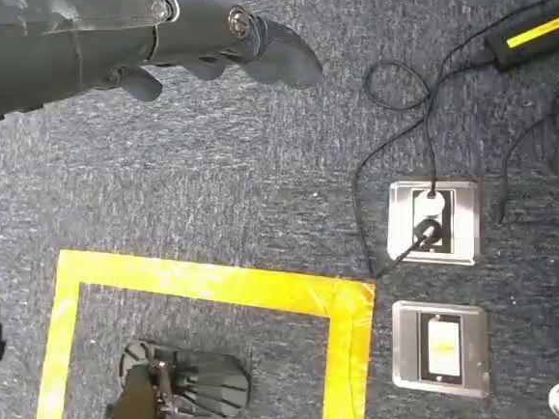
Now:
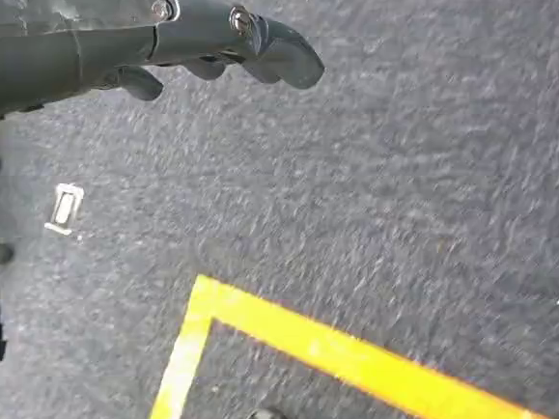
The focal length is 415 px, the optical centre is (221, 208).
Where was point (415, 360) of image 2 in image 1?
[236, 265]
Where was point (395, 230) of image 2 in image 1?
[207, 172]
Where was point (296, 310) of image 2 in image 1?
[146, 255]
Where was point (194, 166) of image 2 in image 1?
[39, 156]
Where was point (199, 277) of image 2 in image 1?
[61, 252]
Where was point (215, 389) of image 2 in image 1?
[93, 341]
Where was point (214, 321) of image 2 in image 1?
[82, 284]
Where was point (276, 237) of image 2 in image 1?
[120, 199]
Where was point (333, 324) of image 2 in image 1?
[175, 257]
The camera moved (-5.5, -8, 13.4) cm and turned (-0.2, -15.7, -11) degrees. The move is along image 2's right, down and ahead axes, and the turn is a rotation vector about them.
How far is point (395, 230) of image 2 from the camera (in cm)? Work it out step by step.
Same point in image 1: (207, 172)
Lens distortion: small
With the camera's turn undone = (207, 172) rotated by (0.2, 15.7, 11) degrees = (330, 179)
Shift in x = 330 − 395 = -65 px
Pixels from centre = 330 − 221 = 109 px
Depth = (focal length × move right − pixels from centre × move ahead) / shift = (415 × (-5.5) − 109 × 13.4) / (-65) = (-2282.5 − 1460.6) / (-65) = -3743.1 / (-65) = 57.6 cm
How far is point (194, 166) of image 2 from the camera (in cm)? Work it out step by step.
Same point in image 1: (39, 156)
Lens distortion: small
With the camera's turn undone = (39, 156) rotated by (0.2, 15.7, 11) degrees = (174, 137)
Shift in y = 137 − 166 = -29 px
Pixels from centre = 137 − 208 = -71 px
Depth = (focal length × move down − pixels from centre × move ahead) / shift = (415 × (-8) − (-71) × 13.4) / (-29) = (-3320 − (-951.4)) / (-29) = -2368.6 / (-29) = 81.7 cm
